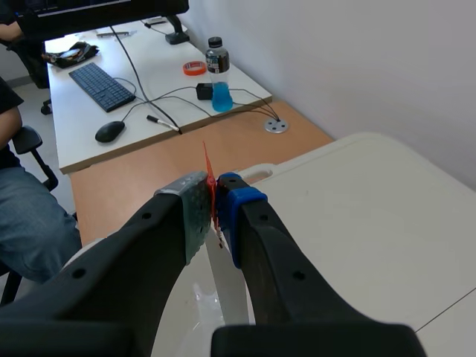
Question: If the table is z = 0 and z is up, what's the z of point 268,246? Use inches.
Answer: 9.8in

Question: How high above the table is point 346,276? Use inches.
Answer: 0.0in

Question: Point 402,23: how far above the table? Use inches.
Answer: 4.8in

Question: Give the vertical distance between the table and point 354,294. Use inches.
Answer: 0.0in

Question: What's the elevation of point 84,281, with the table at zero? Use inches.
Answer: 10.2in

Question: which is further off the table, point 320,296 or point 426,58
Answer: point 320,296

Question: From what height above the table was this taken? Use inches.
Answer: 12.5in

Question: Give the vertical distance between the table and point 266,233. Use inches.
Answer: 9.7in

